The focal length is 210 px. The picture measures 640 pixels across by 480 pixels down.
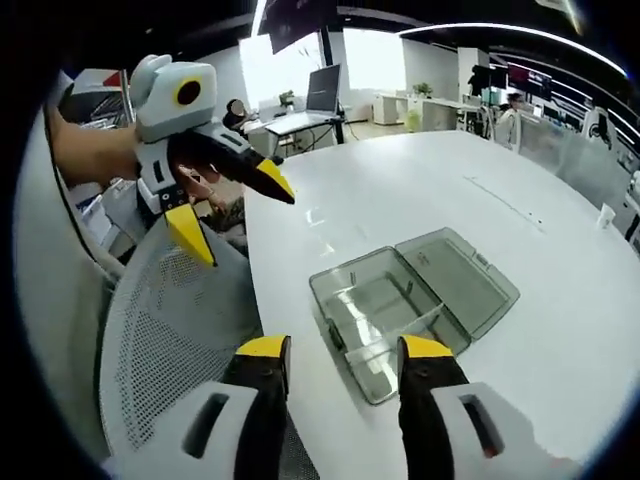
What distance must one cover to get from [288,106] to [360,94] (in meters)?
2.335

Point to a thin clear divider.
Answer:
[408,326]

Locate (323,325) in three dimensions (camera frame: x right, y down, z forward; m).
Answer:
(-0.016, 0.101, 0.247)

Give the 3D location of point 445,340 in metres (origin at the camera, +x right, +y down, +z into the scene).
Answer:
(0.124, 0.110, 0.199)

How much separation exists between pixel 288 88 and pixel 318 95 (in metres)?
3.190

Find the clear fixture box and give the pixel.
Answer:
(412, 305)

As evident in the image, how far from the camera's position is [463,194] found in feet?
1.419

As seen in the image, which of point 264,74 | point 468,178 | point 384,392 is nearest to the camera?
point 384,392

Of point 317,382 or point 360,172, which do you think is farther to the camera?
point 360,172

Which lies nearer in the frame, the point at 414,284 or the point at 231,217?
the point at 414,284

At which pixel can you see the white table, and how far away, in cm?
[420,190], 45.9 cm

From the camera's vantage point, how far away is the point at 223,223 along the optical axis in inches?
40.94

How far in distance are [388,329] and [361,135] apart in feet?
11.908

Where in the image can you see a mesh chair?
(169, 330)

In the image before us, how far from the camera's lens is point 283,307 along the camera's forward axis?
27.2 cm

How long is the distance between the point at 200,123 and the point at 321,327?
0.870 feet

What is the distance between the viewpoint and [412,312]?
0.799 feet

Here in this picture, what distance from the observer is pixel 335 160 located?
0.652 meters

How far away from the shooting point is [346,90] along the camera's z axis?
11.641 ft

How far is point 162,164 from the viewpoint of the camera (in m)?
0.116

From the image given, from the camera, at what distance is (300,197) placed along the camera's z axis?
0.488 meters
